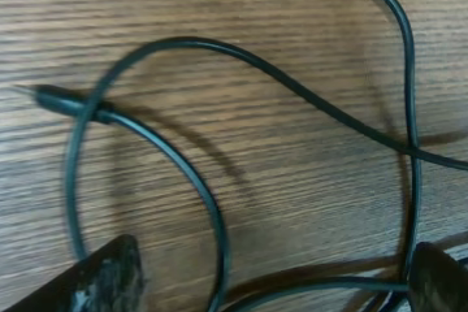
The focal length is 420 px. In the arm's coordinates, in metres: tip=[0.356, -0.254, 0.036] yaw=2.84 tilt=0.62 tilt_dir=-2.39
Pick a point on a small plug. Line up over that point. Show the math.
Small plug: pixel (63, 102)
Spot straight below the gripper: (230, 222)
Error right in the image ≈ -0.052 m
Error up in the image ≈ 0.038 m
Image right, in the arm's axes = (cos(yaw), sin(yaw)) = (cos(2.84), sin(2.84)) = (-0.955, 0.297)
Image up, in the arm's axes = (-sin(yaw), cos(yaw)) = (-0.297, -0.955)
Move = error right × image right + error up × image up = -0.052 × (-0.955, 0.297) + 0.038 × (-0.297, -0.955) = (0.038, -0.052) m
Target = tip + move = (0.356, -0.254) + (0.038, -0.052) = (0.394, -0.306) m
Length of the move = √(0.038² + (-0.052)²) = 0.064 m
Already lined up (within 0.02 m)? 0.064 ≥ 0.02, so no
